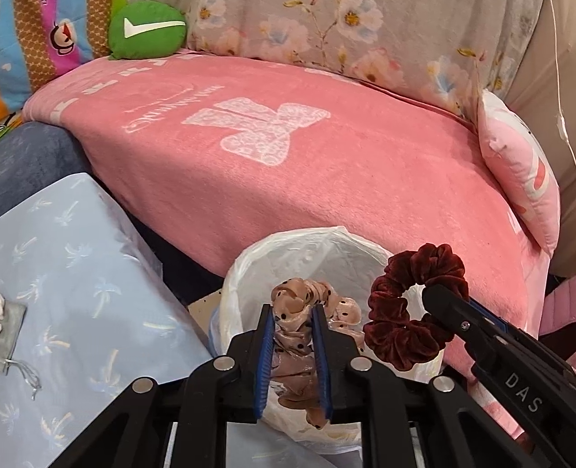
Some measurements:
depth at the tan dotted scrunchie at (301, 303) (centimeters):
13.5
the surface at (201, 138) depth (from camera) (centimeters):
39.2
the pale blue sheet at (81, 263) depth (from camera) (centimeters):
26.1
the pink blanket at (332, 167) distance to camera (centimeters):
40.2
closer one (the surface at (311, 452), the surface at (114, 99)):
surface at (311, 452)
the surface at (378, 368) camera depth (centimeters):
7.2
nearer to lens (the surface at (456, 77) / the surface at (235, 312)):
surface at (235, 312)
